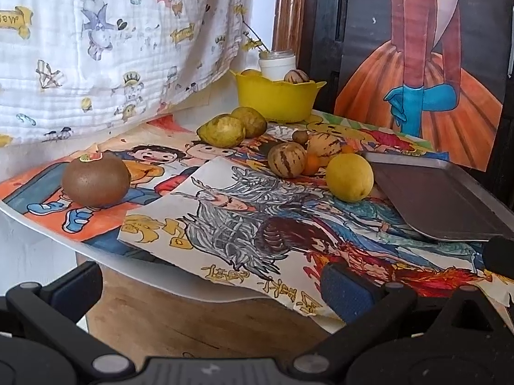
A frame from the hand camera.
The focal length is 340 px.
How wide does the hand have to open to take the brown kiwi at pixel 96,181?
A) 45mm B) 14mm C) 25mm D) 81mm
A
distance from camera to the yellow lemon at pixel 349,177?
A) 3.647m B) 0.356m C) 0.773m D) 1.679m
B
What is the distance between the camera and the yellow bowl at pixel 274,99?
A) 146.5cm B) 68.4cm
B
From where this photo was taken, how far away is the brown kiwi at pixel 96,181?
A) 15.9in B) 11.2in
B
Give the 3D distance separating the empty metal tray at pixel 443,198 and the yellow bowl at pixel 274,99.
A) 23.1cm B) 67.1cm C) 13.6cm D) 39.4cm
D
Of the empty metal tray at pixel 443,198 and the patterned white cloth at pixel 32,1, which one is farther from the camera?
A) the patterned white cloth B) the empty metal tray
B
